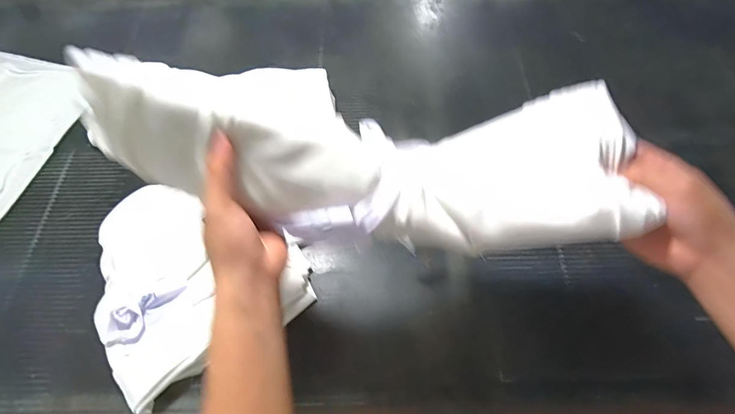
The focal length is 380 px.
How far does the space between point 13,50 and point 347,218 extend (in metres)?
1.194

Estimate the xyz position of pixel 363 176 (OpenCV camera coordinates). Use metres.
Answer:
(-0.004, -0.029, 0.357)

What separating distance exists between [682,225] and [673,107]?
844mm

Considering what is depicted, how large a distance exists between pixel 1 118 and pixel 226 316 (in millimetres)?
993

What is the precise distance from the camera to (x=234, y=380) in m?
0.291

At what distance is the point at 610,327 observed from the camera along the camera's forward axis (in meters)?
0.661

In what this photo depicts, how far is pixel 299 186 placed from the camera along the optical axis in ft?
1.148

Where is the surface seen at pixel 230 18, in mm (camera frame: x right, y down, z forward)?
(-389, -533, 1074)

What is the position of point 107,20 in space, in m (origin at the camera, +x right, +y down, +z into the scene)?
(-0.738, -0.529, 1.078)

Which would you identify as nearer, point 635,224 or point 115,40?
point 635,224

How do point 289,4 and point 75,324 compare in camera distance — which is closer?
point 75,324

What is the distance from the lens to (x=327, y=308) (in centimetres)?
68.4

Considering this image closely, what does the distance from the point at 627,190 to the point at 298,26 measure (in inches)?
38.08

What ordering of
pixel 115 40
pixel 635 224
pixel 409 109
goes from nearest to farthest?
pixel 635 224 < pixel 409 109 < pixel 115 40

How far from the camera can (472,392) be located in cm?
63.8

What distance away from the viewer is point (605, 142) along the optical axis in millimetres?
349

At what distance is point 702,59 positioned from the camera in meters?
1.005

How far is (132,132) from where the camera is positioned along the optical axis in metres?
0.313

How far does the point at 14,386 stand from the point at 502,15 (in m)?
1.313

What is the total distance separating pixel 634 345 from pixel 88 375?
36.35 inches

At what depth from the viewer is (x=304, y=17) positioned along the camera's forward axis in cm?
106.4

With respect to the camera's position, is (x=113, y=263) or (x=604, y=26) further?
(x=604, y=26)

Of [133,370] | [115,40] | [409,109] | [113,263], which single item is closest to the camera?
[133,370]
